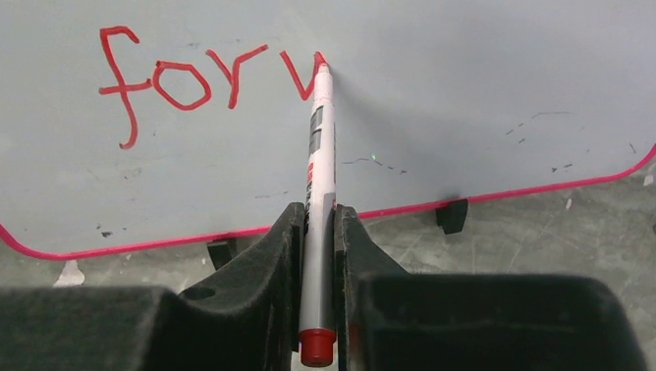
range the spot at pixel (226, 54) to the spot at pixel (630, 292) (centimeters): 34.3
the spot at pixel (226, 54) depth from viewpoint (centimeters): 18.5
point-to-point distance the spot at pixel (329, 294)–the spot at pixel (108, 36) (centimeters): 13.8
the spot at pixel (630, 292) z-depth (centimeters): 32.5
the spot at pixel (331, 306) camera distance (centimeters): 11.4
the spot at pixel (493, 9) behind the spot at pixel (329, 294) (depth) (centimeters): 6.9
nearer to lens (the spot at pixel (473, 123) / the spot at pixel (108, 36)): spot at pixel (108, 36)
